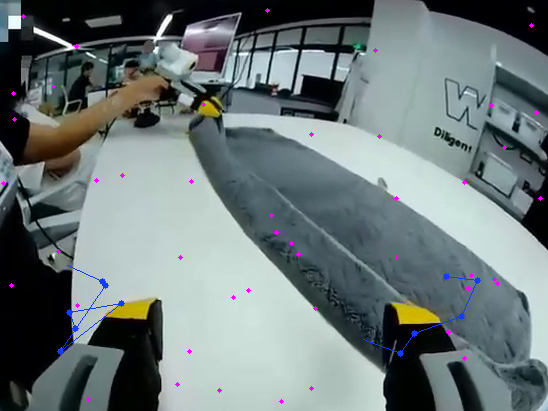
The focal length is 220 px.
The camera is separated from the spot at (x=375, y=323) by 13.7 centimeters.
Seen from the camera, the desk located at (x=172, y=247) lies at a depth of 17.7 centimeters.
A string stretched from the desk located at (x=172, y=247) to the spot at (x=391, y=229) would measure 25.4 centimeters.
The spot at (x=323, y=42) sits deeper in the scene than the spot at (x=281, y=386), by 325.6 centimeters.
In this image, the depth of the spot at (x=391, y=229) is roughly 25.8 centimeters.
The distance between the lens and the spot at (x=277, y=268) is 18.0 centimeters.
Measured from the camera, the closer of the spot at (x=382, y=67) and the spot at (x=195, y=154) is the spot at (x=195, y=154).
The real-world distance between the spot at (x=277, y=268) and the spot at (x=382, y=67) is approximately 299.2 centimeters.
